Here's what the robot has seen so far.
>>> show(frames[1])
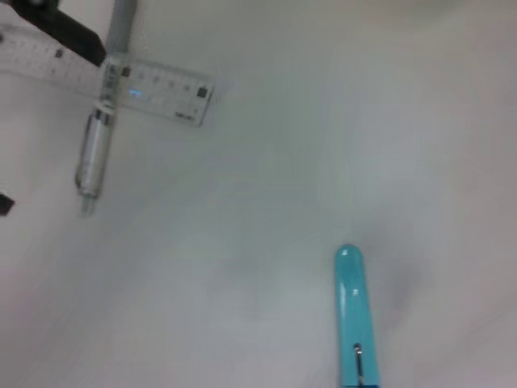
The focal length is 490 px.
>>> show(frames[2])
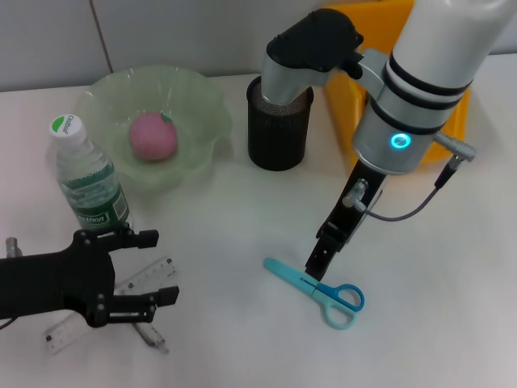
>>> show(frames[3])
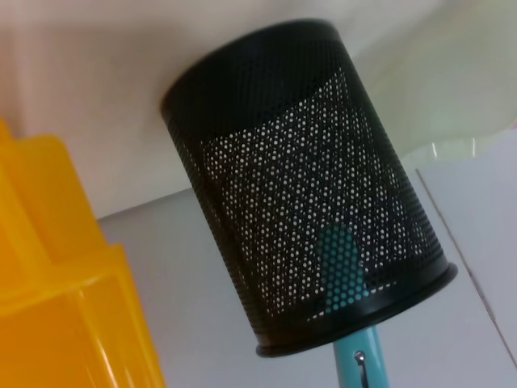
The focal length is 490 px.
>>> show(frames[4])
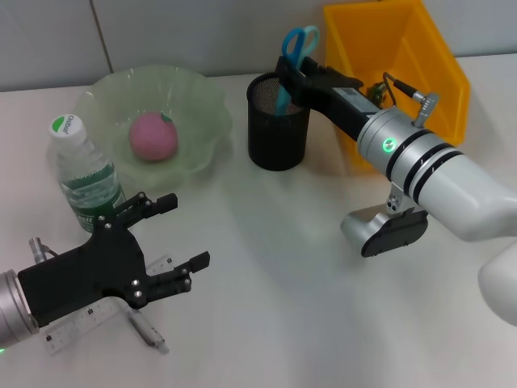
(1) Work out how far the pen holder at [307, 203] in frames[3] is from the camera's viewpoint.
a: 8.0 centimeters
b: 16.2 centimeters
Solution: b
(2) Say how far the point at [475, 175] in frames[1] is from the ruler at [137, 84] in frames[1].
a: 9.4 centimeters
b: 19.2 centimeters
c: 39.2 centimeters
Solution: b
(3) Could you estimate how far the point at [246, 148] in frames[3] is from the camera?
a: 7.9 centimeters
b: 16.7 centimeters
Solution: b
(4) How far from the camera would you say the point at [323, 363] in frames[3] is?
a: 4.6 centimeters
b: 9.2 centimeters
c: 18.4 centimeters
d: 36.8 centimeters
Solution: d
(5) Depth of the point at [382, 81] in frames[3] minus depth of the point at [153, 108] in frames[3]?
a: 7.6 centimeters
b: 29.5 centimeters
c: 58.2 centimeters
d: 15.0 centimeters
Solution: a
